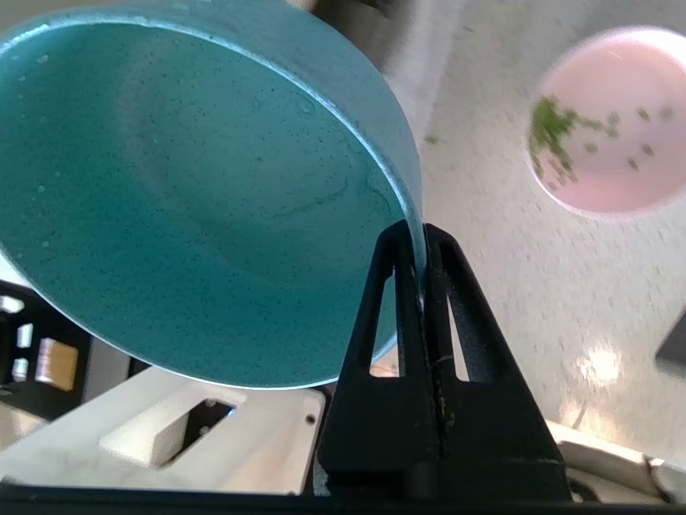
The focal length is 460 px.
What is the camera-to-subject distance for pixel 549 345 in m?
0.416

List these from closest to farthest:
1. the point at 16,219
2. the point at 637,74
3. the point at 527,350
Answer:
the point at 16,219 < the point at 637,74 < the point at 527,350

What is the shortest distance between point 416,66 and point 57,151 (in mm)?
285

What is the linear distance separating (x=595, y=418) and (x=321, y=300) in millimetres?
384

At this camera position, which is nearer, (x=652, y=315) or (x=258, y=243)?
(x=258, y=243)

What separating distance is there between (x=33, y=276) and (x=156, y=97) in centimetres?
6.4

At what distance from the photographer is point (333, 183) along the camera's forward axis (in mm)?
164

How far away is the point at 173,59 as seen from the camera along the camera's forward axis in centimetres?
13.9

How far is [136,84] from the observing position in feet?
0.467

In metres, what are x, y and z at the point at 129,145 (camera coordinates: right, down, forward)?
(-0.070, -0.037, 0.156)

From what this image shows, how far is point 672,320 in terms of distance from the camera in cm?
37.4

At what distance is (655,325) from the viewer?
379mm

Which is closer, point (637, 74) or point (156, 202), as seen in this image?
point (156, 202)

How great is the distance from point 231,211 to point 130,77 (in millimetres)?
55

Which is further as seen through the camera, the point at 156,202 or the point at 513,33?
the point at 513,33

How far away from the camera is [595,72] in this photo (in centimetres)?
31.0

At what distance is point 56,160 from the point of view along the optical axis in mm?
139

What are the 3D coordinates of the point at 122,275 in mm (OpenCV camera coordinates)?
(-74, 6, 160)

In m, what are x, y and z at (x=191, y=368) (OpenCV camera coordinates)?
(-0.050, 0.037, 0.158)

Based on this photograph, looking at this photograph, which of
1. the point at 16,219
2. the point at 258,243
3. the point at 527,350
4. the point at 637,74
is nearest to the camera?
the point at 16,219

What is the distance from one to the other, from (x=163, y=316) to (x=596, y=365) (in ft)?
1.281

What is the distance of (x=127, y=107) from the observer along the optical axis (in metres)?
0.147

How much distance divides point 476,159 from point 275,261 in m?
0.252
